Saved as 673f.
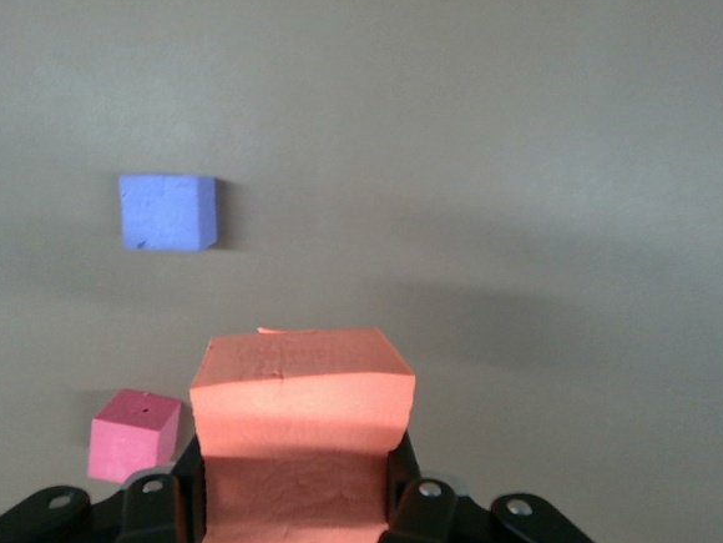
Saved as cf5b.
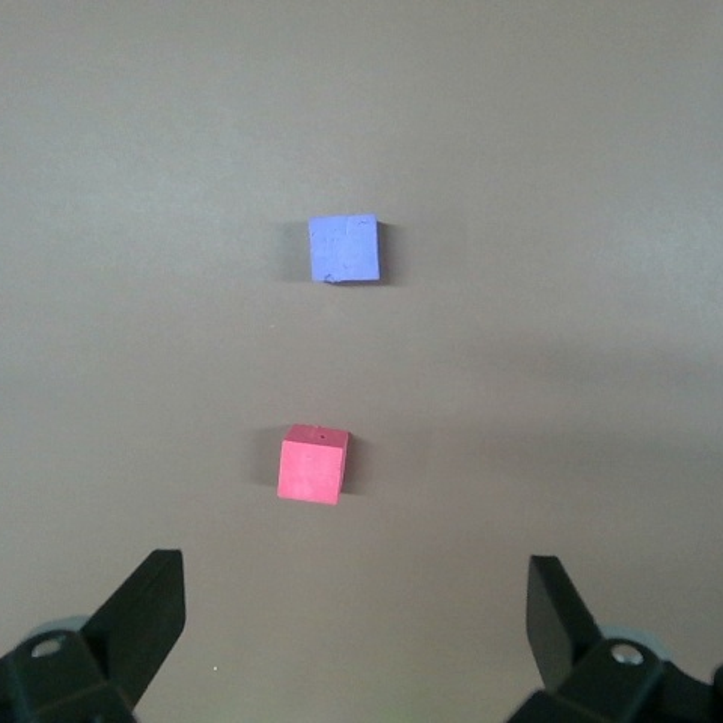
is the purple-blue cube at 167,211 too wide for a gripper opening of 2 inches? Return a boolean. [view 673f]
true

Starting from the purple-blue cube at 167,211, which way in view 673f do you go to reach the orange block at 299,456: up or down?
down

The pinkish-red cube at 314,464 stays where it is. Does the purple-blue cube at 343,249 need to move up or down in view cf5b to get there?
down

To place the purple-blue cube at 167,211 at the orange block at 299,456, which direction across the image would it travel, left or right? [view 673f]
right

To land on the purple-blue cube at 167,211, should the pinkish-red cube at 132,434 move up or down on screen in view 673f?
up

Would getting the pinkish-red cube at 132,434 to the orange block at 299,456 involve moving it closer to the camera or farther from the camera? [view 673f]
closer

